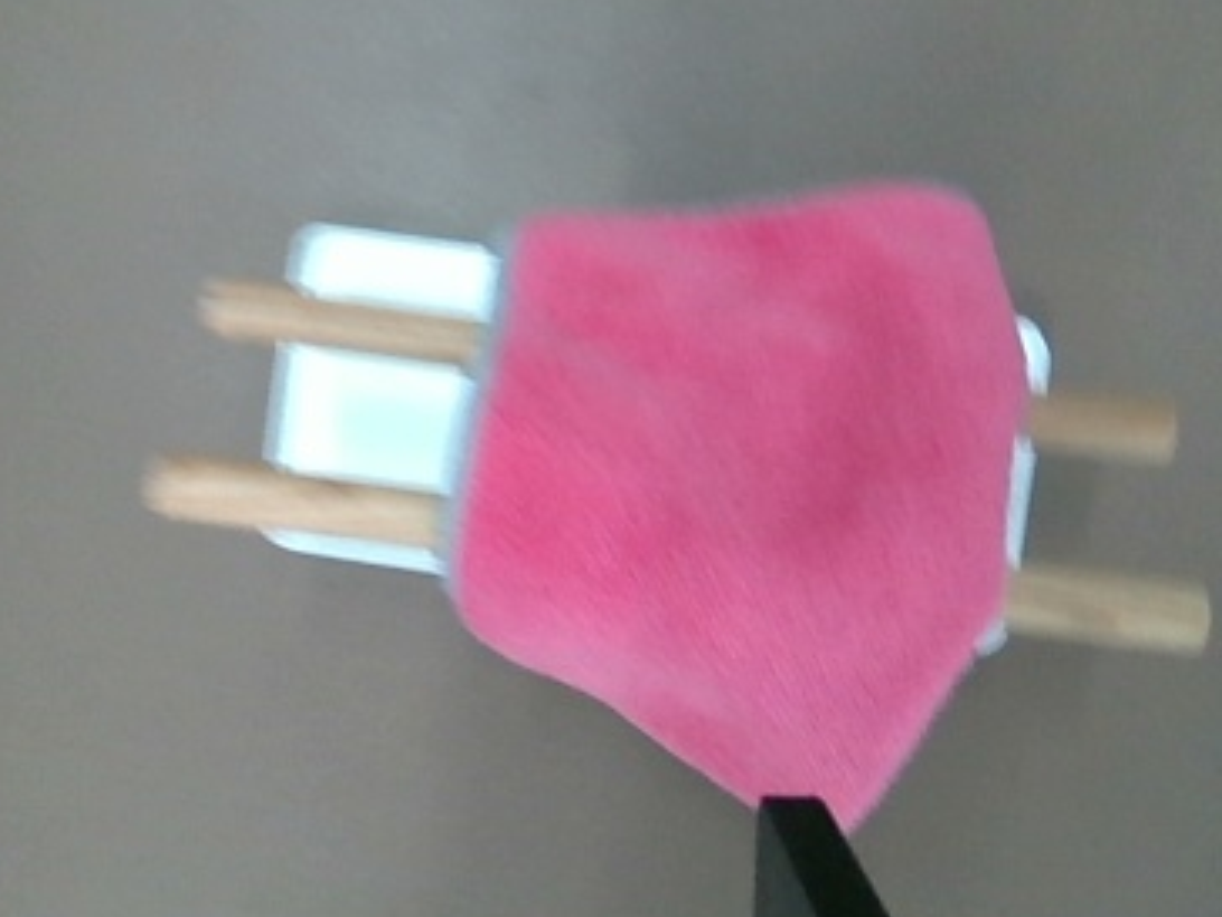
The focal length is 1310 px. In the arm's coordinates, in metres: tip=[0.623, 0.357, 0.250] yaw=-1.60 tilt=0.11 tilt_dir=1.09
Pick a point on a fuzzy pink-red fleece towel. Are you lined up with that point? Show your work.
Fuzzy pink-red fleece towel: at (736, 495)
Spot straight below the gripper: (468, 584)
Gap right in the picture ~ 0.057 m
Gap up in the picture ~ 0.020 m
Picture right, in the arm's axes = (cos(yaw), sin(yaw)) = (cos(-1.60), sin(-1.60)) = (-0.029, -1.000)
Picture up, in the arm's axes = (-sin(yaw), cos(yaw)) = (1.000, -0.029)
Move = gap right * picture right + gap up * picture up = 0.057 * (-0.029, -1.000) + 0.020 * (1.000, -0.029) = (0.018, -0.058) m
New position = tip + move = (0.623, 0.357) + (0.018, -0.058) = (0.641, 0.299) m
Distance to move = sqrt(0.018**2 + (-0.058)**2) = 0.061 m
Lined up (within 0.02 m)? 0.061 >= 0.02, so no
